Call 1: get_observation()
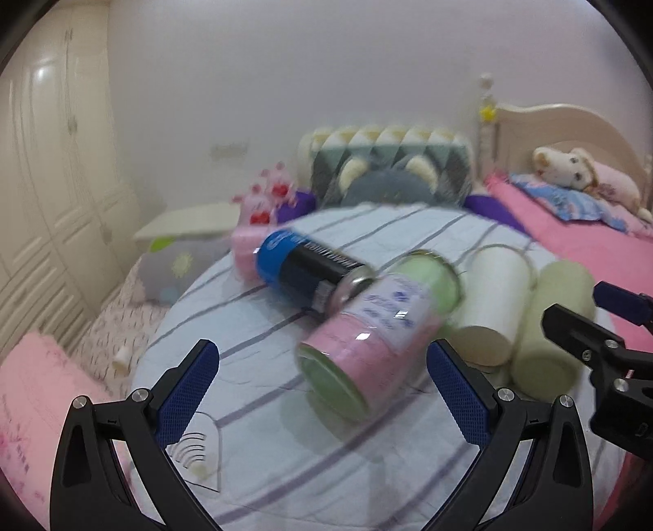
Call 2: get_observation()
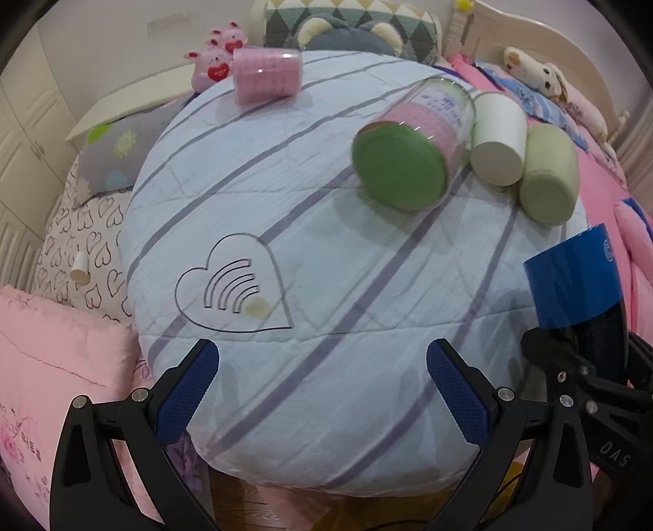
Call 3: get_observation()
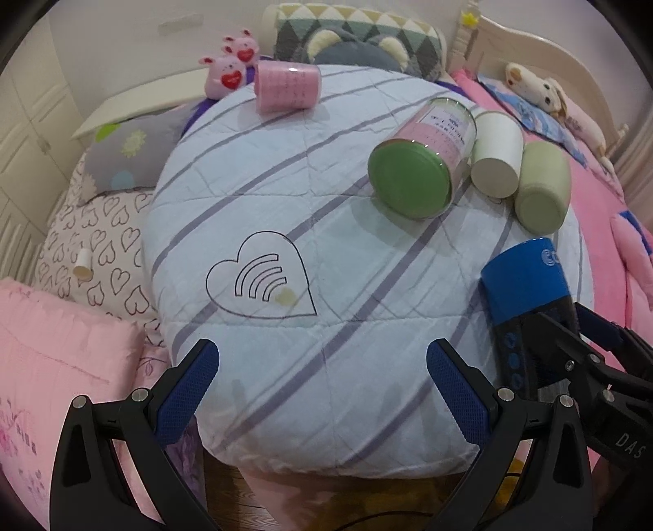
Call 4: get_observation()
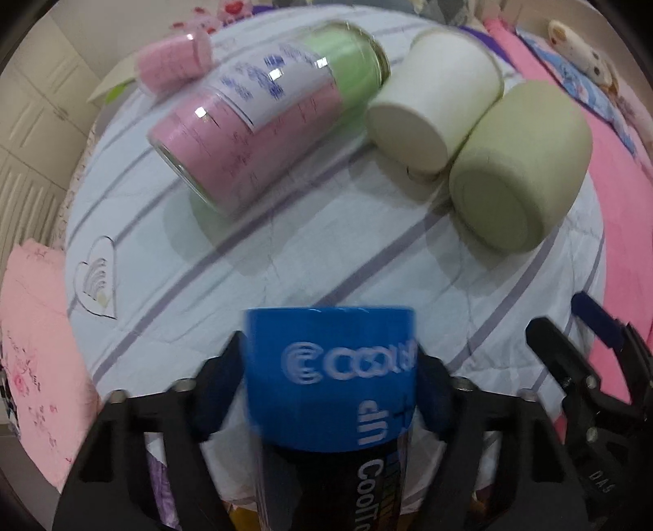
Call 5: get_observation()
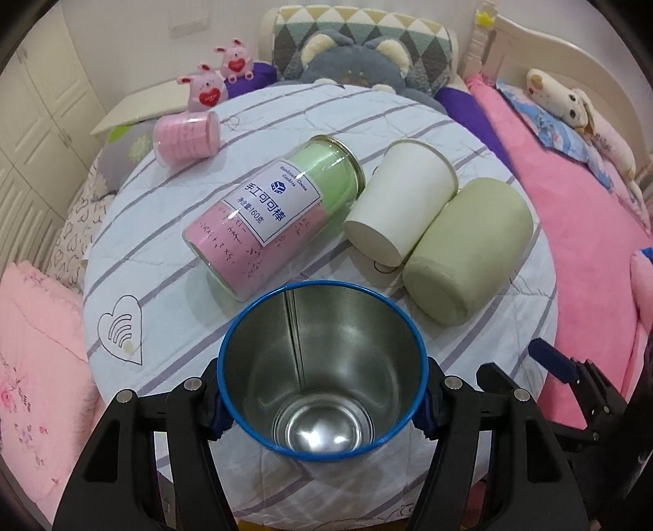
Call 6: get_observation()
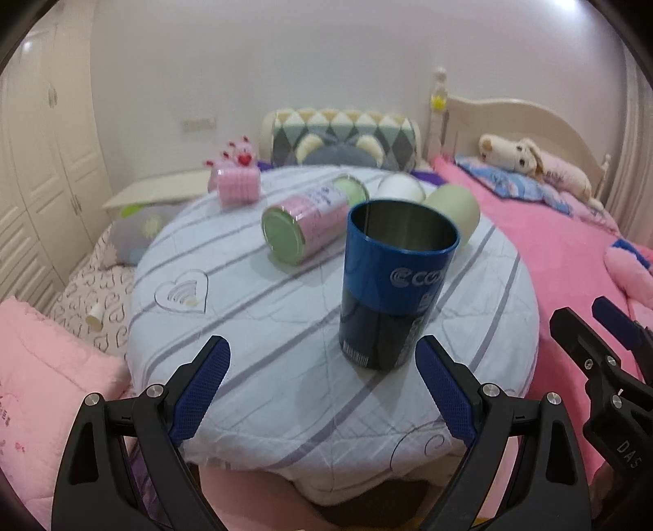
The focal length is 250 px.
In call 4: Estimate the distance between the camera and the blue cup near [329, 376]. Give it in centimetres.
6.1 centimeters

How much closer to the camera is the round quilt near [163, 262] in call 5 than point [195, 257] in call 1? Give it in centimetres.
72.6 centimeters

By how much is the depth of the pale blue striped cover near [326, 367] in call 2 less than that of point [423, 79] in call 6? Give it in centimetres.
79.6 centimeters

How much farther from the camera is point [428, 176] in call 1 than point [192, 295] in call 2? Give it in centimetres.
67.4 centimeters

